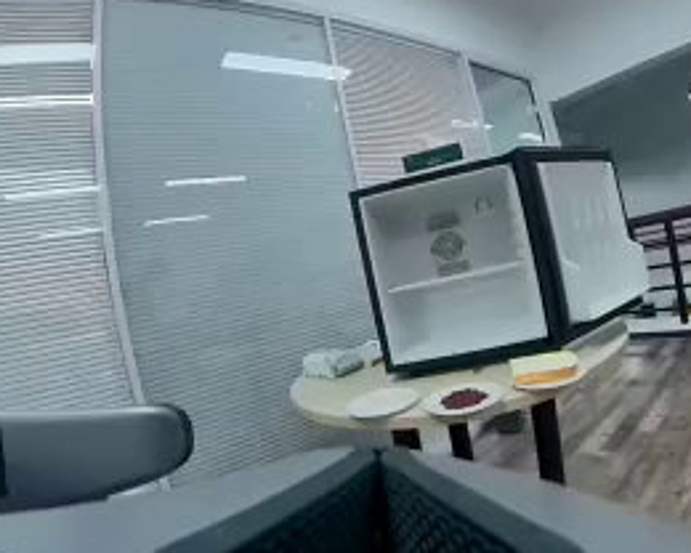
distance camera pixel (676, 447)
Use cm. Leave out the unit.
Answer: 127.9
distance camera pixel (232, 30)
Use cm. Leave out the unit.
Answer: 159.2
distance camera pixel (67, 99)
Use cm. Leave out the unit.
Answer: 121.0
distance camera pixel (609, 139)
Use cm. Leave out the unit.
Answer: 341.5
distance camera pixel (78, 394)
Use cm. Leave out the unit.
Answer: 114.6
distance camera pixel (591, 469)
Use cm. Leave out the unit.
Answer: 139.6
